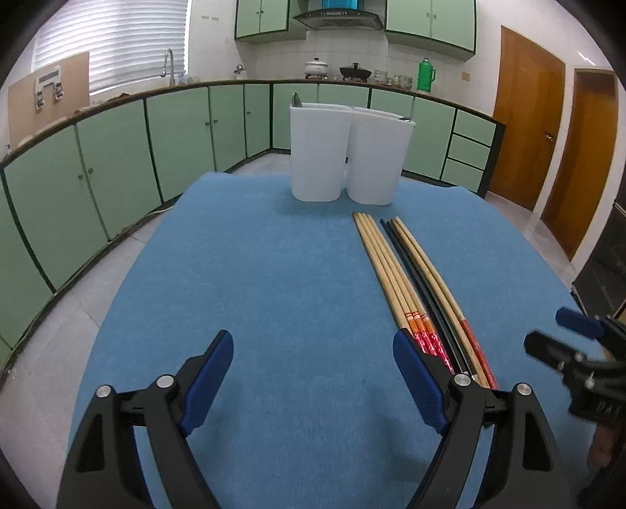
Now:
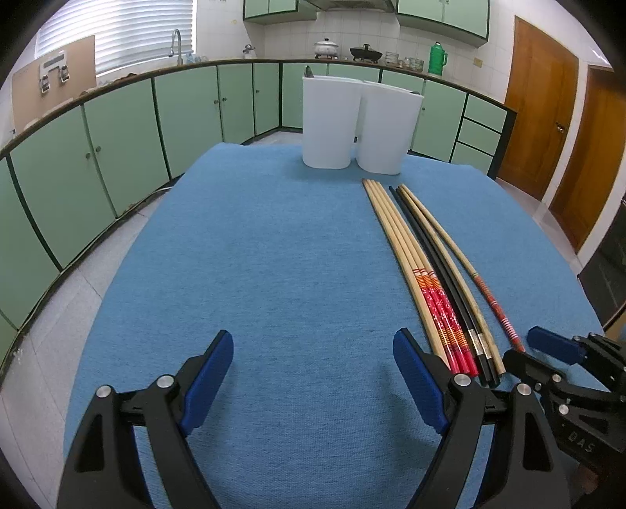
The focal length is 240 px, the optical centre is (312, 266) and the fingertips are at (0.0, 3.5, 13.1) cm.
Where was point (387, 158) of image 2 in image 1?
[378, 190]
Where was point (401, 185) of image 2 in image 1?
[393, 218]
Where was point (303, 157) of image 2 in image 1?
[292, 190]
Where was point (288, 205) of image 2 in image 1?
[278, 245]
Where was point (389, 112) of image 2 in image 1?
[380, 141]
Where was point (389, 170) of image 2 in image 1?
[381, 201]
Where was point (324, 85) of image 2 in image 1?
[312, 115]
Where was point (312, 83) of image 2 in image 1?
[300, 113]
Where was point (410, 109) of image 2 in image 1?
[400, 137]
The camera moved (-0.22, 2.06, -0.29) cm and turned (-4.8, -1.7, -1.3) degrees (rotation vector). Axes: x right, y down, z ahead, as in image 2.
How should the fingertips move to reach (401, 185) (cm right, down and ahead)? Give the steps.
Same point in image 1: (393, 218)
Lens distortion: too large to triangulate
Depth by eye ≈ 27.6 cm
Right of the camera ≈ 11.1 cm
Down from the camera ≈ -10.1 cm
Offset = (right, down, depth) - fingertips = (11.1, -10.1, 27.6) - (0.0, 3.5, 13.1) = (11.1, -13.6, 14.5) cm
Would closing now pinch that exact spot? no
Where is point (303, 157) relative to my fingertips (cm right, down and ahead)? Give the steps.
Same point in image 1: (292, 190)
Lens distortion: too large to triangulate
Depth by eye ≈ 30.2 cm
Right of the camera ≈ -1.3 cm
Down from the camera ≈ -14.7 cm
Offset = (right, down, depth) - fingertips = (-1.3, -14.7, 30.2) - (0.0, 3.5, 13.1) = (-1.3, -18.2, 17.1) cm
Would closing now pinch that exact spot? no
